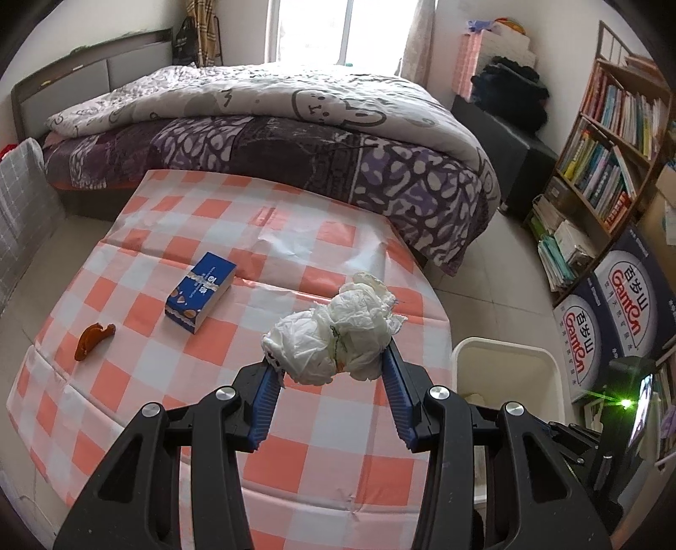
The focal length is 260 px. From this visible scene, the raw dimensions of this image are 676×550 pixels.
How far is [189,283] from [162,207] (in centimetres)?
24.1

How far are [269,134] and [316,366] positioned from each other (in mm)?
524

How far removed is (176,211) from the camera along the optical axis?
1.364 ft

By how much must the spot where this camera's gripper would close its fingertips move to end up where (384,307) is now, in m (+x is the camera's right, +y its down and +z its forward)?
(0.025, -0.022, -0.010)

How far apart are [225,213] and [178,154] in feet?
0.918

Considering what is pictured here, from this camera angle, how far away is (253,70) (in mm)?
1100

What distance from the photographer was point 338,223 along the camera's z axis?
0.443m

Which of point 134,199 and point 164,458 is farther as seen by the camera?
point 134,199

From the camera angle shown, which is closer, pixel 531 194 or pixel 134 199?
pixel 134 199

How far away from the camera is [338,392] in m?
0.269

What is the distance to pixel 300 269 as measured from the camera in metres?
0.365

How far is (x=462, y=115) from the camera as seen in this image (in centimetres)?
159.9

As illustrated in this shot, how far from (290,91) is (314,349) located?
2.029ft

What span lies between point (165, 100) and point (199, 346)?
74.2 centimetres

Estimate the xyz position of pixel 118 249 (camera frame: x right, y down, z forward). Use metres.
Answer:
(-0.389, -0.056, 0.353)

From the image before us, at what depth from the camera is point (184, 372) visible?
0.258 metres

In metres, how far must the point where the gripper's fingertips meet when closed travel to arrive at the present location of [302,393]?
0.164

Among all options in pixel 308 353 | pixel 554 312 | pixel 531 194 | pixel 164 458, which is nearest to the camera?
pixel 164 458

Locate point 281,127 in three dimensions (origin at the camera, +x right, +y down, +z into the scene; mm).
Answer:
(-112, -332, 490)

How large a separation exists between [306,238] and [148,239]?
283 millimetres

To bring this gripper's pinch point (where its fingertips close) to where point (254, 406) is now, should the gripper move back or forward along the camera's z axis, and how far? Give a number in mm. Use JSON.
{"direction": "back", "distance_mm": 57}

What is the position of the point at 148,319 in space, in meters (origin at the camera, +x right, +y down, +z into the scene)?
(-0.252, 0.053, 0.289)

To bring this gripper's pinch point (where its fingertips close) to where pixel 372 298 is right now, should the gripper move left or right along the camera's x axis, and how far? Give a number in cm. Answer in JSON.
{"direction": "right", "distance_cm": 1.9}

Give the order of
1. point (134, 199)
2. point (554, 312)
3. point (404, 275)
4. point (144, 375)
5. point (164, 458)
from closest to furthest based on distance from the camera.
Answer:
point (164, 458)
point (144, 375)
point (404, 275)
point (134, 199)
point (554, 312)

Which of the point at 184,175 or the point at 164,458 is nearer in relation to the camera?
the point at 164,458

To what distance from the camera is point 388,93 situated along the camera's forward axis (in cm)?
79.4

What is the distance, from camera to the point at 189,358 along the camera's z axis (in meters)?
0.269
